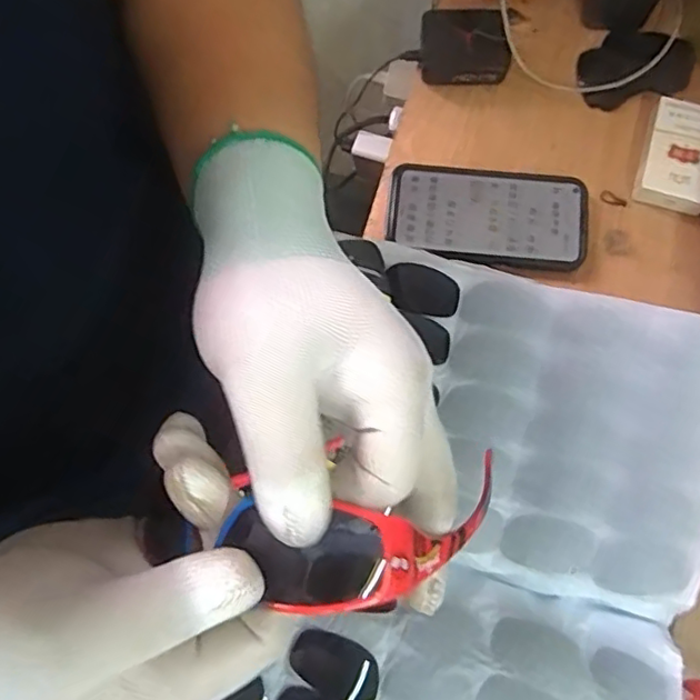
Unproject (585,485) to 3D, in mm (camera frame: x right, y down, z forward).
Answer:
(145, 83, 399)

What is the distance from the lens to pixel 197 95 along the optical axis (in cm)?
26.4

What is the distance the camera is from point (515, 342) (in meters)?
0.416

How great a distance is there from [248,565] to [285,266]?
0.098 metres

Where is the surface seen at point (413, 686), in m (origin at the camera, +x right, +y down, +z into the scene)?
(0.038, 0.198, 0.380)

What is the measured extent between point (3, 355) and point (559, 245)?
0.415 m

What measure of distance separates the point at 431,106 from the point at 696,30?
264 millimetres

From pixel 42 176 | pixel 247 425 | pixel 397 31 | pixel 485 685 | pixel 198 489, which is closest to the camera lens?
pixel 247 425

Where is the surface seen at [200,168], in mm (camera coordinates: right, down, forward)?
(-60, -72, 257)

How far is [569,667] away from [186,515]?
271mm

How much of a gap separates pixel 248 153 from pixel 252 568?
152 mm

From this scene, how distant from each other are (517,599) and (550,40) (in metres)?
0.487

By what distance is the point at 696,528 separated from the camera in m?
0.387

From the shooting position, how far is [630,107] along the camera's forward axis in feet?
1.895

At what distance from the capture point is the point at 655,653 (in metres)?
0.386

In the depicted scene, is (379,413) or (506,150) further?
(506,150)

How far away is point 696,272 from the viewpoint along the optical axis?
53.0 centimetres

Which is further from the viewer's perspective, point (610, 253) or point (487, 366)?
point (610, 253)

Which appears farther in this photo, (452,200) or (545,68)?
(545,68)

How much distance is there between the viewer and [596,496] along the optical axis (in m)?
0.397

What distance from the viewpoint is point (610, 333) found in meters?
0.400

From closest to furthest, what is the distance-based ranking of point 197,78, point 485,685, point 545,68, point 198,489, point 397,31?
point 198,489 < point 197,78 < point 485,685 < point 545,68 < point 397,31

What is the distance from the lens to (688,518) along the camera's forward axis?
15.28 inches
